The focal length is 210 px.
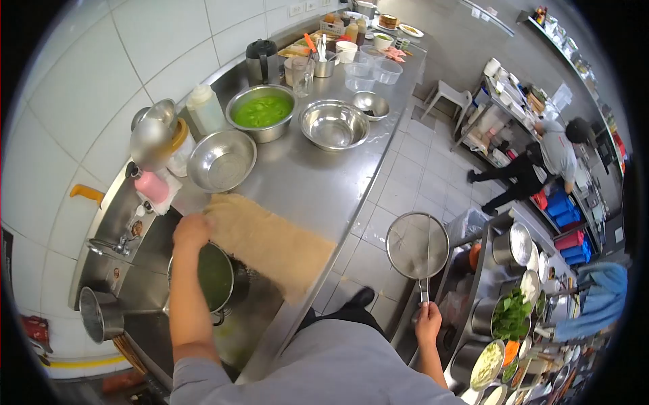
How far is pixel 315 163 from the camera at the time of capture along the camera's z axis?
691 millimetres

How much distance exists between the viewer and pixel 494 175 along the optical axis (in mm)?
1940

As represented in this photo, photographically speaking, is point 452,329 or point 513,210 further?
point 452,329

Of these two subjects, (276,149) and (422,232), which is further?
(276,149)

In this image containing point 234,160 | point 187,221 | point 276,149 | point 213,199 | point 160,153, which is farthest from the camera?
point 276,149

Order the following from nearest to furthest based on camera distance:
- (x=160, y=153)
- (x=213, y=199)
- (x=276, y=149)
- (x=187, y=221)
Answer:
(x=187, y=221) → (x=160, y=153) → (x=213, y=199) → (x=276, y=149)

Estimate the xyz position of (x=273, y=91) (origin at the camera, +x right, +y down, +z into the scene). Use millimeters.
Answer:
(-170, -408, 655)

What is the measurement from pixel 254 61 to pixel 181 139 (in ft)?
1.228

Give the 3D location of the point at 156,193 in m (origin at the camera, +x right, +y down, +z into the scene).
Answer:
(-0.552, -0.040, 0.541)

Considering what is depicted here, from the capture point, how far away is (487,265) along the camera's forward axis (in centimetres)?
62.8

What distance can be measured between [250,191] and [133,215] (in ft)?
1.586

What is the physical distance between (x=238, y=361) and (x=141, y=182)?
2.687 ft

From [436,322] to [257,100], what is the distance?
0.928 metres

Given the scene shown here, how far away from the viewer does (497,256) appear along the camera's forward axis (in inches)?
25.17

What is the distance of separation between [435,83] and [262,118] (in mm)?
2708

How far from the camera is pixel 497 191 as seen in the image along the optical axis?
72.01 inches

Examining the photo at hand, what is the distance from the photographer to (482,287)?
1.971 feet

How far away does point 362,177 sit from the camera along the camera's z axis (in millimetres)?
659

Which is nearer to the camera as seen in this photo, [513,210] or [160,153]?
[160,153]

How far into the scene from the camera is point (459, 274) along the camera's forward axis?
36.59 inches

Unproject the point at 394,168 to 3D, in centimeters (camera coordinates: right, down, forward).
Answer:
(66.3, -33.5, 177.8)

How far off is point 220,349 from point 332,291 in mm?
860

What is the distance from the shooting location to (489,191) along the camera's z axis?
184.5 cm
